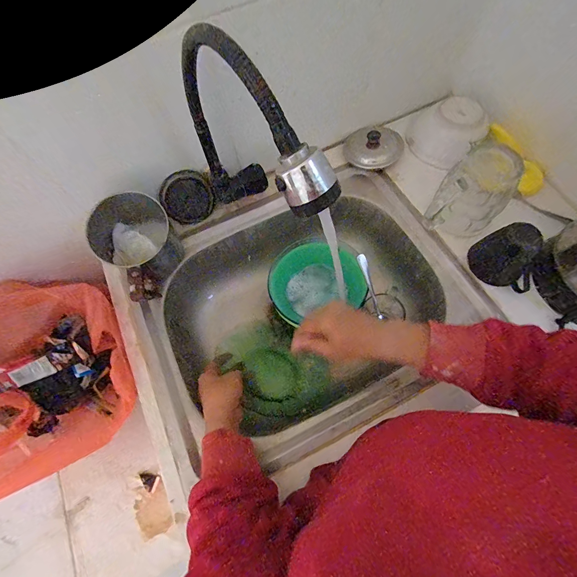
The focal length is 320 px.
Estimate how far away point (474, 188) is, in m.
0.43
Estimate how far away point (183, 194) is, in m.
0.52
